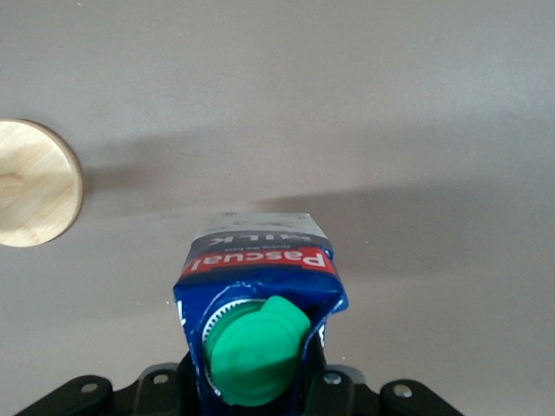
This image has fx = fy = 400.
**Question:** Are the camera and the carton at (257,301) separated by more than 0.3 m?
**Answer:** Nope

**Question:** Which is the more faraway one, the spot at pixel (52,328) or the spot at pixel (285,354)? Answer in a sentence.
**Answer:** It would be the spot at pixel (52,328).

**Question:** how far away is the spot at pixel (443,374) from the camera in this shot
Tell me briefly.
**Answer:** Somewhere near 0.414 m.

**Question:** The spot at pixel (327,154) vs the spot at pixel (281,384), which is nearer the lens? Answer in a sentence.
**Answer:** The spot at pixel (281,384) is closer.

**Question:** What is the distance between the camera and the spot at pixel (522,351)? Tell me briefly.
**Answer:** Somewhere near 0.409 m.

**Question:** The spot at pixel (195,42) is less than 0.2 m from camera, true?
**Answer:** Nope

